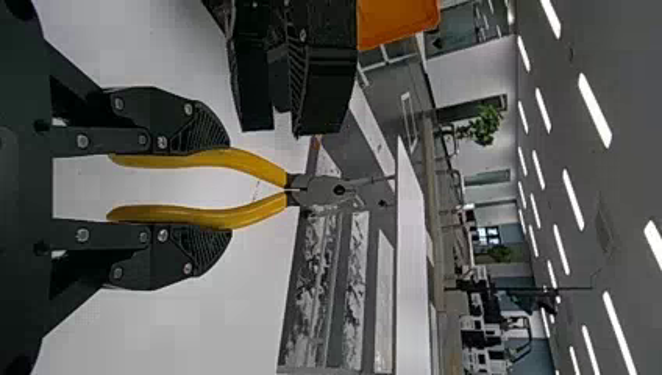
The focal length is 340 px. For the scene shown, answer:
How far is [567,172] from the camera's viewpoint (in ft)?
20.960

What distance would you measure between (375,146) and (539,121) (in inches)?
224.91

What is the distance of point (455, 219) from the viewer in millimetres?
7623

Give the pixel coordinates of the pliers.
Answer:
(241, 161)

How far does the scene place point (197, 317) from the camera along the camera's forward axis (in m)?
0.419

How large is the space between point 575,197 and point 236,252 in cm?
735.3

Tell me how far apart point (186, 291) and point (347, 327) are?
2403 millimetres

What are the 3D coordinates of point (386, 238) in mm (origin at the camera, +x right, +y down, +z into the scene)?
(576, 600, 3901)

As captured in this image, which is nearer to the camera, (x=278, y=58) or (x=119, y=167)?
(x=119, y=167)

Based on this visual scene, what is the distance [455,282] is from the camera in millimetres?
6776

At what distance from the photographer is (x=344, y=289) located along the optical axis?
2645 millimetres

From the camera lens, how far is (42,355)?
274 mm

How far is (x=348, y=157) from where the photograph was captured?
3372 millimetres

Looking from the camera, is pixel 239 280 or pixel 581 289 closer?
pixel 239 280

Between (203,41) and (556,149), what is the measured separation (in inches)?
310.58

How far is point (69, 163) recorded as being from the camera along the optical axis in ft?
1.025

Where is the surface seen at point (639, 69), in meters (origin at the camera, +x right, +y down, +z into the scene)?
(3.165, -1.218, 3.516)

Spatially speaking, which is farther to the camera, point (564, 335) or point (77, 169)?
point (564, 335)
